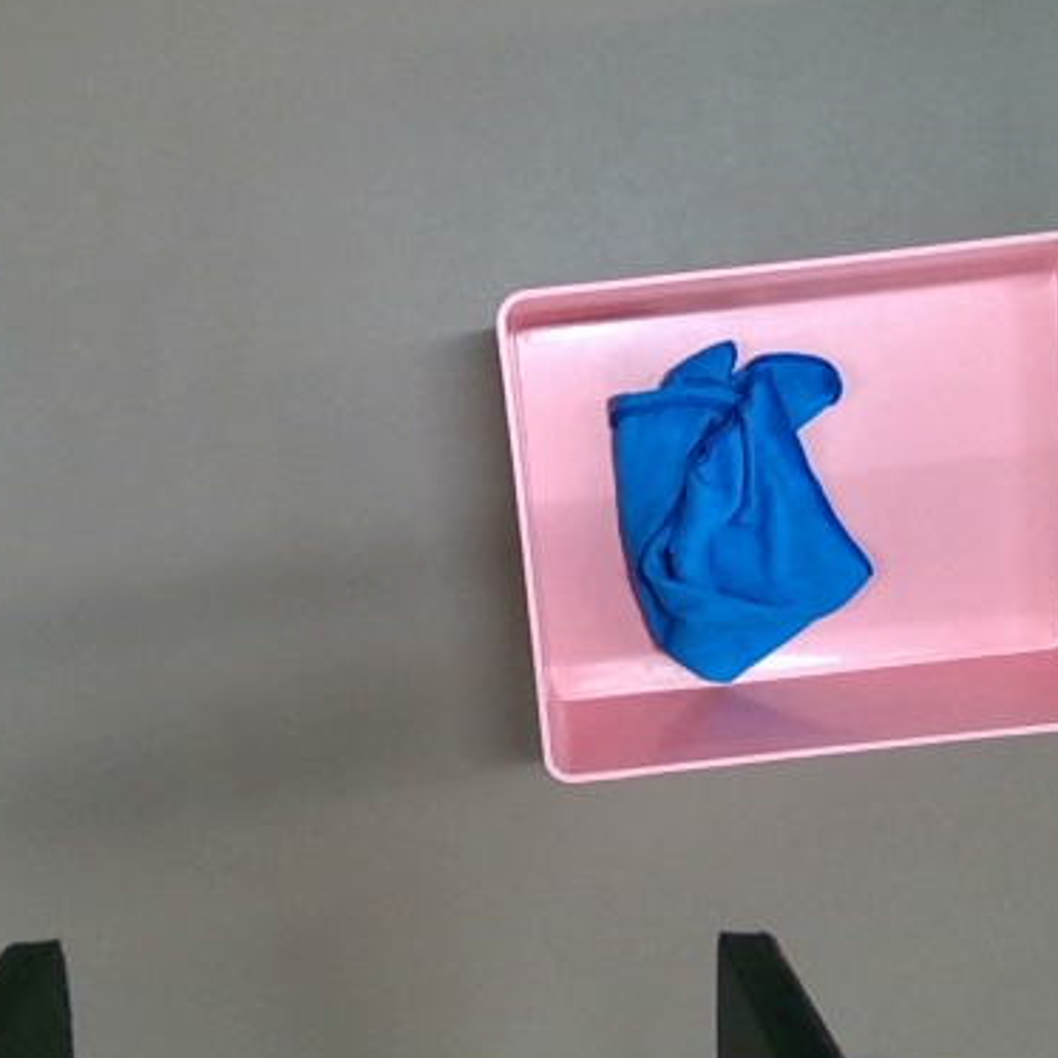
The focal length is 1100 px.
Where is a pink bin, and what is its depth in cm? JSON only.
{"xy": [1005, 446], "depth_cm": 61.3}
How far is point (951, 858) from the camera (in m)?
0.657
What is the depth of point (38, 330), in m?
0.614
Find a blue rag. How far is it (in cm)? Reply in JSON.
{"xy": [738, 551], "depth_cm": 59.7}
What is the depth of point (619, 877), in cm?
66.3
